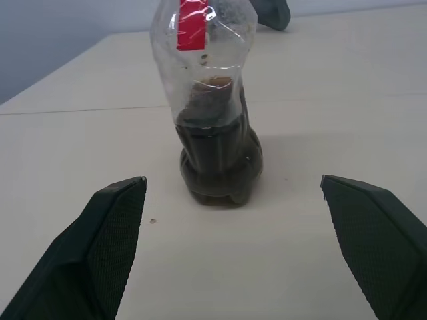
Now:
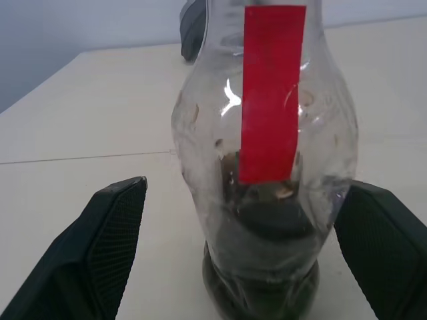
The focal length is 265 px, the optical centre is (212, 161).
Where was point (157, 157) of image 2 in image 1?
[165, 107]
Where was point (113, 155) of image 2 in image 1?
[130, 106]
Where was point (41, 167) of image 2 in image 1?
[73, 114]
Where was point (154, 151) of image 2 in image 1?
[162, 103]
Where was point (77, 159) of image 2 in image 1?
[102, 109]
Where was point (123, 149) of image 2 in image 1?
[138, 102]
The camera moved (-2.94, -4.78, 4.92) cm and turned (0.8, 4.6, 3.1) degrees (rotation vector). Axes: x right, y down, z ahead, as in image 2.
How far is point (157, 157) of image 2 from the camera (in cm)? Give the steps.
Same point in image 1: (165, 107)
Lens distortion: small
Without the rotation = (165, 107) rotated by (-0.8, -4.6, -3.1) degrees = (140, 113)
Shift in y = 113 - 157 = -44 px
Pixels from centre = 113 - 161 = -48 px
Depth = (focal length * move down - pixels from centre * move ahead) / shift = (265 * (-4.78) - (-48) * 4.92) / (-44) = (-1266.7 - (-236.16)) / (-44) = -1030.54 / (-44) = 23.4 cm
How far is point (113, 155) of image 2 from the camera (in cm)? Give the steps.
Same point in image 1: (130, 106)
Lens distortion: small
Without the rotation = (130, 106) rotated by (-0.8, -4.6, -3.1) degrees = (103, 114)
Shift in y = 114 - 155 = -41 px
Pixels from centre = 114 - 161 = -47 px
Depth = (focal length * move down - pixels from centre * move ahead) / shift = (265 * (-4.78) - (-47) * 4.92) / (-41) = (-1266.7 - (-231.24)) / (-41) = -1035.46 / (-41) = 25.3 cm
